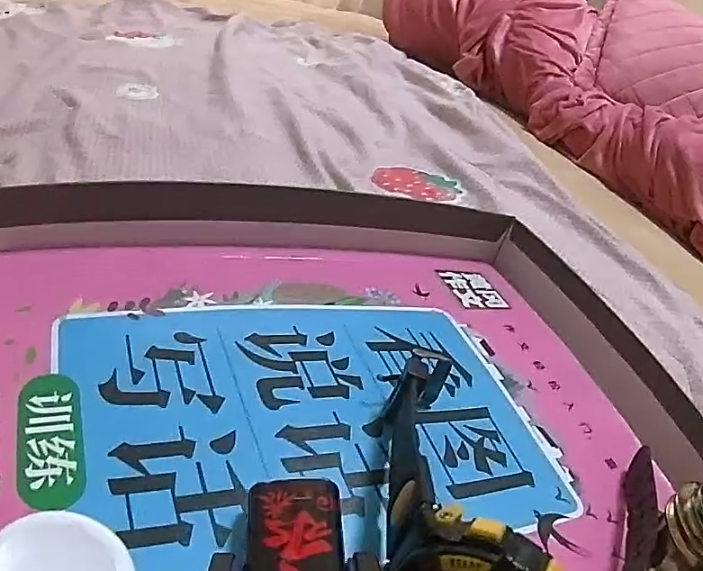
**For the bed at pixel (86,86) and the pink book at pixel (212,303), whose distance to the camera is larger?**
the bed

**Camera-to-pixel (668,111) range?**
30.7 in

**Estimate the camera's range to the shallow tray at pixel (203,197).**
9.2 in

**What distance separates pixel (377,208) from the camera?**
10.7 in

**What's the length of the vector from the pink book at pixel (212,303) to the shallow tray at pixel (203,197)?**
2.1 in

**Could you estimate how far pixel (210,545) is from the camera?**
4.8 in

